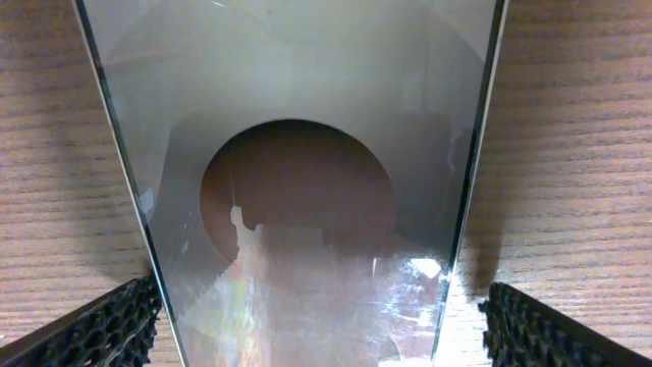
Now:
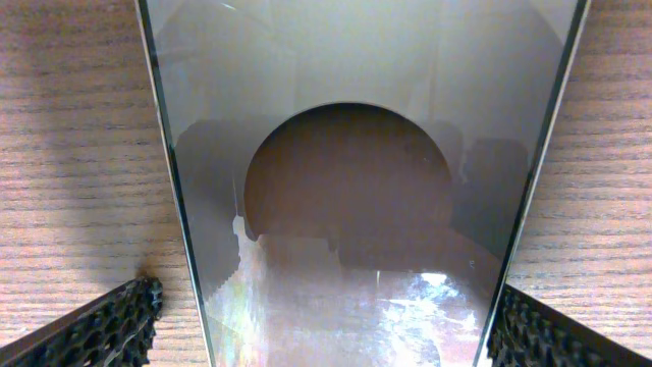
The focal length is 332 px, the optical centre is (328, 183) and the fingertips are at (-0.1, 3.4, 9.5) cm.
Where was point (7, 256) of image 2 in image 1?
[17, 255]
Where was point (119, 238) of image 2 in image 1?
[123, 234]
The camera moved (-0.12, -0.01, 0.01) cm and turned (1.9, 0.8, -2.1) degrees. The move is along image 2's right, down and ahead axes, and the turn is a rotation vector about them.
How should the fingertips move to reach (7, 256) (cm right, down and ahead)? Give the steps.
Same point in image 1: (17, 255)
Lens distortion: small
Without the rotation = (17, 255) rotated by (-1.9, -0.8, 2.1) degrees = (3, 256)
Disparity in x = 3 - 7 = -4 px, too small to triangulate
Depth: about 9.1 cm
Right of the camera = (x - centre x) * depth / focal length = (7 - 328) * 9.1 / 332 = -8.8 cm
Down from the camera = (y - centre y) * depth / focal length = (256 - 183) * 9.1 / 332 = 2.0 cm
From the fingertips = (right, down, depth) - fingertips = (-8.8, 2.0, 9.1) - (-0.1, 3.4, 9.5) = (-8.7, -1.4, -0.4) cm
If I closed now, would that point be between the fingertips? no
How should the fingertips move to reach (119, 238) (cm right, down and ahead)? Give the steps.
Same point in image 1: (123, 234)
Lens distortion: small
Without the rotation = (123, 234) rotated by (-1.9, -0.8, 2.1) degrees = (113, 238)
Disparity in x = 113 - 119 = -6 px, too small to triangulate
Depth: about 8.8 cm
Right of the camera = (x - centre x) * depth / focal length = (119 - 328) * 8.8 / 332 = -5.5 cm
Down from the camera = (y - centre y) * depth / focal length = (238 - 183) * 8.8 / 332 = 1.5 cm
From the fingertips = (right, down, depth) - fingertips = (-5.5, 1.5, 8.8) - (-0.1, 3.4, 9.5) = (-5.4, -1.9, -0.7) cm
If I closed now, would that point be between the fingertips? no
